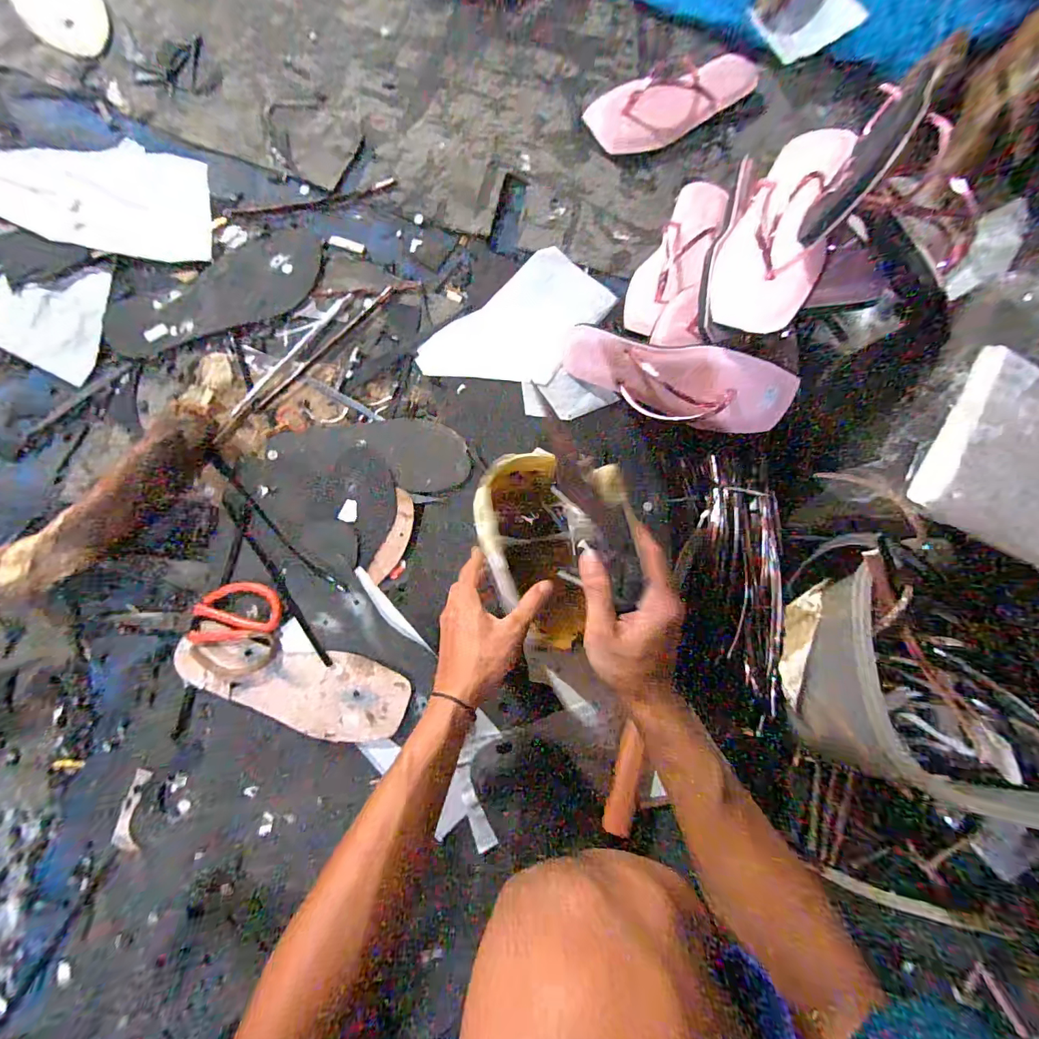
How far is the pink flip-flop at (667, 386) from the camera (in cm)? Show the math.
Edges: (562, 359), (792, 404)
Physical span ~ 26.5 cm
Span in the image = sqrt((792 - 562)**2 + (404 - 359)**2) = 234 px
Focal length ~ 450 px
Depth = focal length * physical span / span in the image = 450 * 26.5 / 234 = 51.0 cm
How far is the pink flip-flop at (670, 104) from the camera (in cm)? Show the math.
Edges: (587, 129), (759, 79)
Physical span ~ 24.7 cm
Span in the image = sqrt((759 - 587)**2 + (129 - 79)**2) = 179 px
Depth = focal length * physical span / span in the image = 450 * 24.7 / 179 = 62.1 cm
